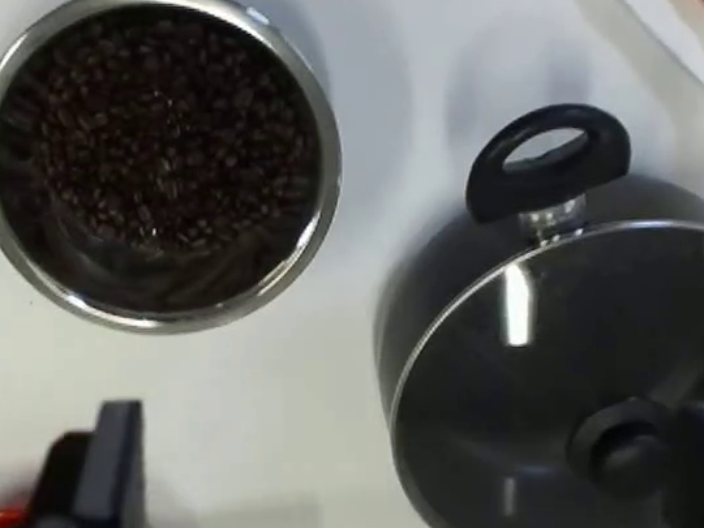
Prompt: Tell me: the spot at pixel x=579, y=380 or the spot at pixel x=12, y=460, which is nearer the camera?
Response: The spot at pixel x=579, y=380

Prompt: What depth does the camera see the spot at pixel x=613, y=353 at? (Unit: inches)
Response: 23.3 inches

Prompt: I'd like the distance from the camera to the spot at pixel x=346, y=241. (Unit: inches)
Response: 25.2 inches

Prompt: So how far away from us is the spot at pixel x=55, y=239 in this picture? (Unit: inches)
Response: 22.3 inches

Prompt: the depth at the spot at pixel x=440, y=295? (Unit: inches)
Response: 22.0 inches

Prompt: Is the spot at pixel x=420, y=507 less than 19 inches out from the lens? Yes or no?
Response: No

